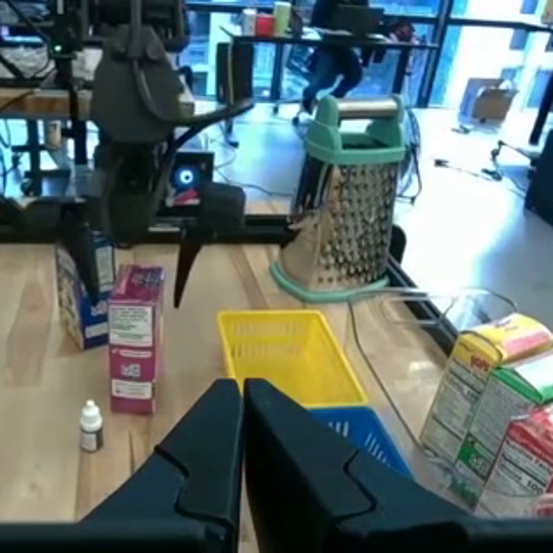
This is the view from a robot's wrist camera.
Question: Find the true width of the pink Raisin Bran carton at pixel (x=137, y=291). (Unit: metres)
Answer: ~0.04 m

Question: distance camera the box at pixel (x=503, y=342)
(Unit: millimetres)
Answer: ~388 mm

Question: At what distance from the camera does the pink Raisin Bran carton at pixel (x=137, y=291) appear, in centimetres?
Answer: ~48 cm

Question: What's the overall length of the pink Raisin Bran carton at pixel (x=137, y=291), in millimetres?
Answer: ~134 mm

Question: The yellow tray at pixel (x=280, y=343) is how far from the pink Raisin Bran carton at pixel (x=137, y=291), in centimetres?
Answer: ~19 cm

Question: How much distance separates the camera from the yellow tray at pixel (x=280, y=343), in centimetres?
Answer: ~60 cm

